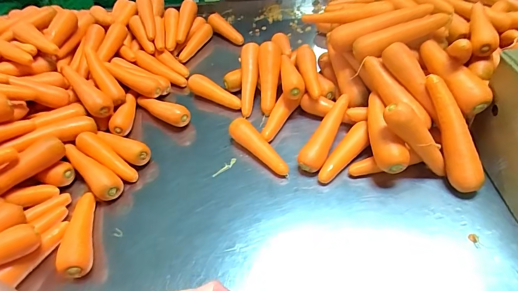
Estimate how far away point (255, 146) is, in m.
0.61
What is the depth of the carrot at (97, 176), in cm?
63.1
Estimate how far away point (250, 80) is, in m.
0.73
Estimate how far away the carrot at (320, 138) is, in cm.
63.1
